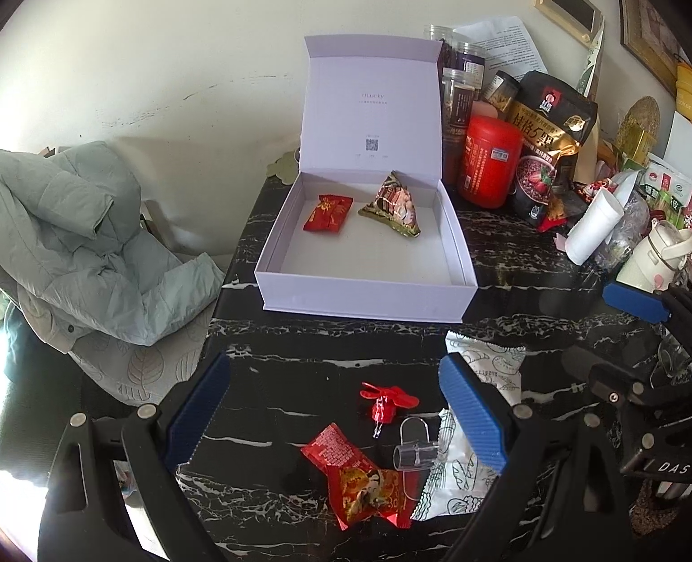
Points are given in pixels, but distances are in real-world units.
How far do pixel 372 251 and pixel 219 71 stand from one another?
0.529m

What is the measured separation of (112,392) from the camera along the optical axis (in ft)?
1.487

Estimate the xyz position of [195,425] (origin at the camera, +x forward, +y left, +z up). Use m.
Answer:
(0.072, 0.049, -0.049)

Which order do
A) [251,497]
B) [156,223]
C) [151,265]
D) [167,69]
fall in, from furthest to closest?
1. [156,223]
2. [151,265]
3. [167,69]
4. [251,497]

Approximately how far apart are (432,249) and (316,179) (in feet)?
0.682

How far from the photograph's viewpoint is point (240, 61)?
0.421 m

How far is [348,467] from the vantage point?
0.174m

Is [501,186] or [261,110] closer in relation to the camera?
[501,186]

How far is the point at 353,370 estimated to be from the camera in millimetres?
258

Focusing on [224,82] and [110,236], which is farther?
[110,236]

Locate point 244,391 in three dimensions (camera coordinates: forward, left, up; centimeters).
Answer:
(24.0, 9.7, -10.8)

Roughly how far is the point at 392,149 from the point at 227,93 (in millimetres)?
410

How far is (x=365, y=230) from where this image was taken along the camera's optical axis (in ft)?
1.289

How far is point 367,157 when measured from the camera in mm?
395

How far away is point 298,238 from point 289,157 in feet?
0.986

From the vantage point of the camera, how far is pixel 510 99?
39.3 cm

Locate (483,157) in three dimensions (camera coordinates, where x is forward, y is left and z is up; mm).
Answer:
(381, -227, 200)

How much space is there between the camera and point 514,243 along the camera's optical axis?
0.385 m

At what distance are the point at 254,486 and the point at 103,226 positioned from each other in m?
0.677

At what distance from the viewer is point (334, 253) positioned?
36.1 cm

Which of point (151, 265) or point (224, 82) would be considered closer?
point (224, 82)

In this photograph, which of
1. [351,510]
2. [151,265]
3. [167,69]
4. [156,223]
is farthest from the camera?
[156,223]

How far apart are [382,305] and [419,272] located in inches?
3.52
